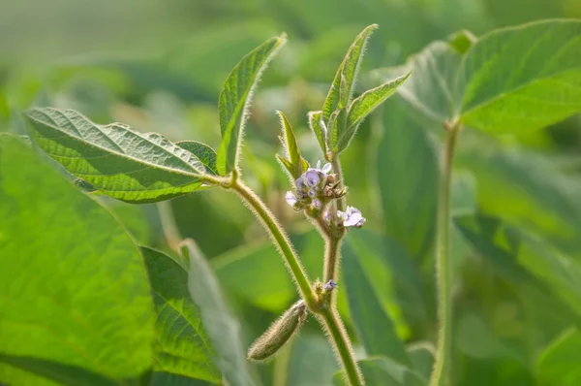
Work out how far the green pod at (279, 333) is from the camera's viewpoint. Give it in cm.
31.2 cm
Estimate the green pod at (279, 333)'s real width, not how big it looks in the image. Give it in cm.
0.6 cm
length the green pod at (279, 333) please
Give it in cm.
2.1 cm
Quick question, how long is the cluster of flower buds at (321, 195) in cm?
2.1 cm
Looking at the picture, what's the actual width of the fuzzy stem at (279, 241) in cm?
0.3 cm
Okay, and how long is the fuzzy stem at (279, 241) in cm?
4.0 cm
